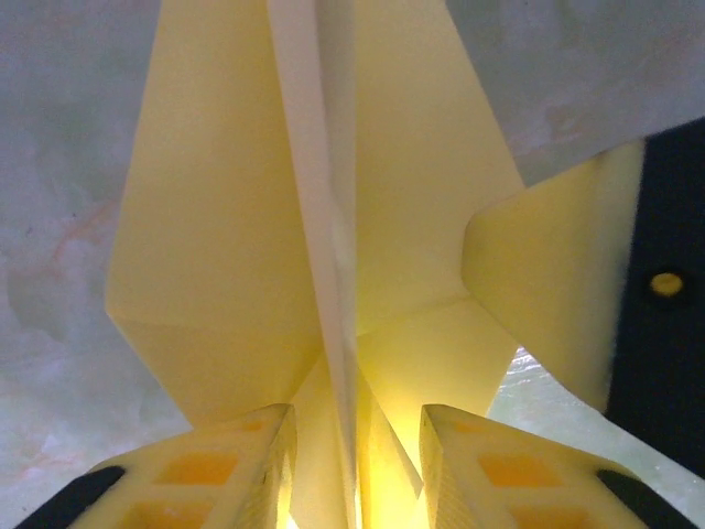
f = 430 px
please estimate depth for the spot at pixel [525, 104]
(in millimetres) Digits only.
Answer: 106
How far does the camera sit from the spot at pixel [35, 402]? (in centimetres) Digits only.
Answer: 11.8
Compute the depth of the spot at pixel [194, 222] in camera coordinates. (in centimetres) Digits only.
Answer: 10.8
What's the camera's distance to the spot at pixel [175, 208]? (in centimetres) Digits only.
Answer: 10.7
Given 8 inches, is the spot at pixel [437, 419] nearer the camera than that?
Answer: yes
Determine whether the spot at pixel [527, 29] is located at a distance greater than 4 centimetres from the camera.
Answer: yes
